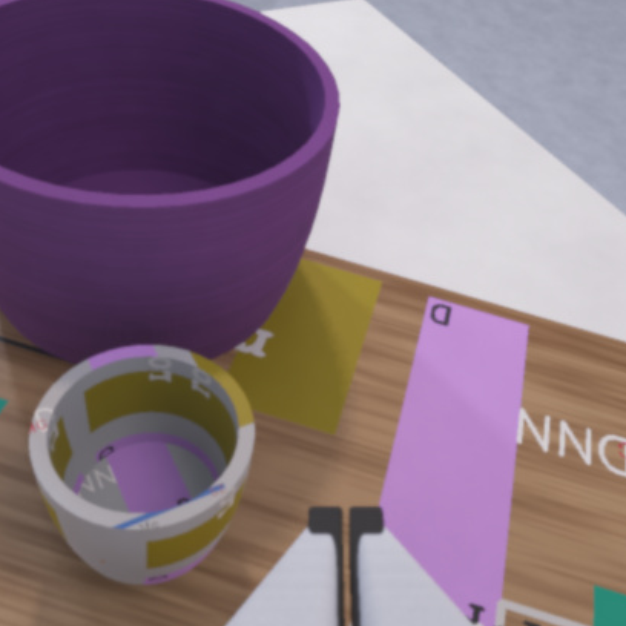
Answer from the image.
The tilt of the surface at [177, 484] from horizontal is 0°.
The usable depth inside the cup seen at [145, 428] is 35 mm.
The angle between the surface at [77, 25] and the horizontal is 89°.
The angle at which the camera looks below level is 46°.
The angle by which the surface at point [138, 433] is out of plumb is 12°.
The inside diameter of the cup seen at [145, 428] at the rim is 45 mm.
